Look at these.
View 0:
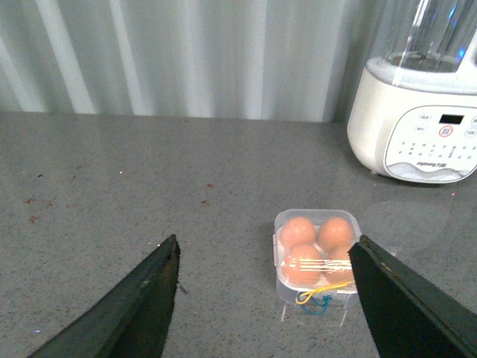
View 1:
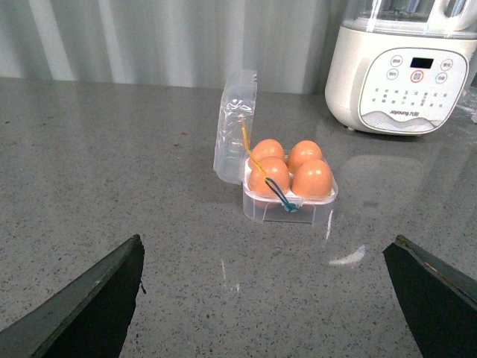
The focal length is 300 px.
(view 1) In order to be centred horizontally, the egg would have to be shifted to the left.
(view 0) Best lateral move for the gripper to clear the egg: left.
